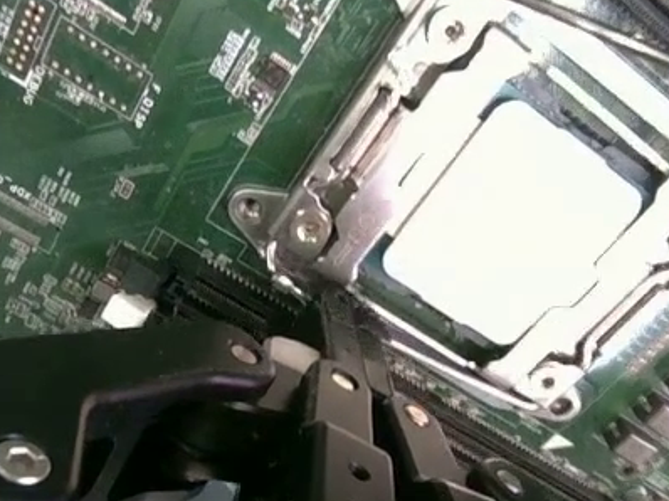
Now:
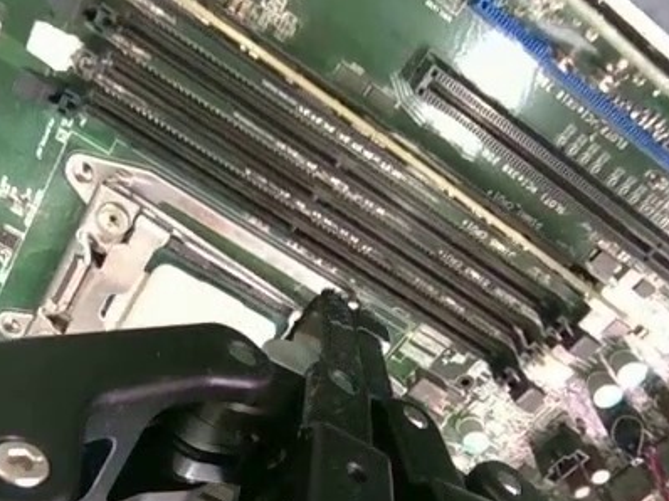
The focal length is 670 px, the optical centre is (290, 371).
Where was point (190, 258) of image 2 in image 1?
[546, 95]
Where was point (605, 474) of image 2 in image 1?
out of view
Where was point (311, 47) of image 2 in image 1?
out of view
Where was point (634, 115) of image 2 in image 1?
out of view
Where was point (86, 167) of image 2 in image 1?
out of view
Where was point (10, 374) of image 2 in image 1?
on the gripper
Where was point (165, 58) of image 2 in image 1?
out of view
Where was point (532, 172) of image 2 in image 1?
out of view
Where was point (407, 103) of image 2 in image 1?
out of view
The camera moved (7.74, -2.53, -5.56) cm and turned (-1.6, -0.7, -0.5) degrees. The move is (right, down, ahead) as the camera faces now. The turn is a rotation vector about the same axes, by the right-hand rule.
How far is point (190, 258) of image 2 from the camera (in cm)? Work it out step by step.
Match in image 1: (546, 95)
Lens distortion: small
Corrected for the turn = (546, 95) rotated by (1.6, 0.7, 0.5) degrees = (561, 74)
Parallax in x = 561 − 190 = 371 px
Pixels from centre = 561 − 290 = 271 px
Depth = (focal length × move right − pixels from centre × move ahead) / parallax = (670 × 7.74 − 271 × (-5.56)) / 371 = (5185.8 − (-1506.76)) / 371 = 6692.56 / 371 = 18.0 cm
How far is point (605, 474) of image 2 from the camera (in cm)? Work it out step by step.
Match in image 1: out of view, so can't triangulate
Estimated depth ≈ 20.9 cm
